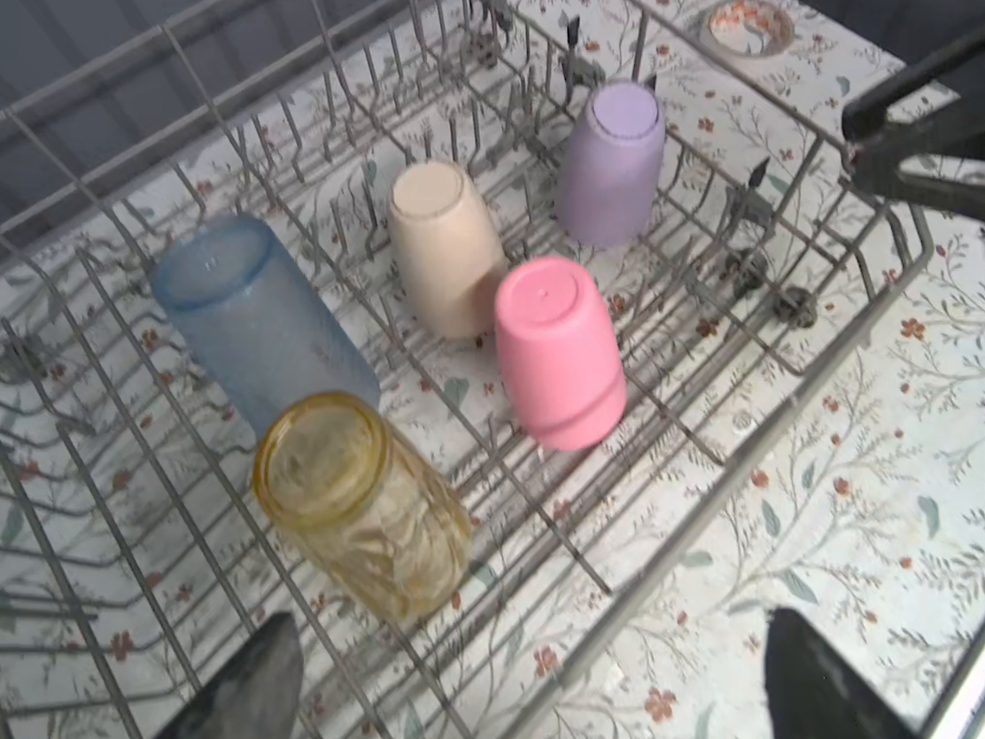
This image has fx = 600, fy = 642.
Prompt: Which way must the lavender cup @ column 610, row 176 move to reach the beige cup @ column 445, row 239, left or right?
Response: left

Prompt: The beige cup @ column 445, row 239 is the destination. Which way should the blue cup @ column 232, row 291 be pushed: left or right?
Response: right

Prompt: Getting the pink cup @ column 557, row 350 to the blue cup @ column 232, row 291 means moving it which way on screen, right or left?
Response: left

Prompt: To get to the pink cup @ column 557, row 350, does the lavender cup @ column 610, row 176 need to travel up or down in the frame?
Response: down

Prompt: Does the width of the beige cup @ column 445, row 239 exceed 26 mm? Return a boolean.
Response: True

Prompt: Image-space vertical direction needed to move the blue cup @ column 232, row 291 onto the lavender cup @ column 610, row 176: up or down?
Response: up

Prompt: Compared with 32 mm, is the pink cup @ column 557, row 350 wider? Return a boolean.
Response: True

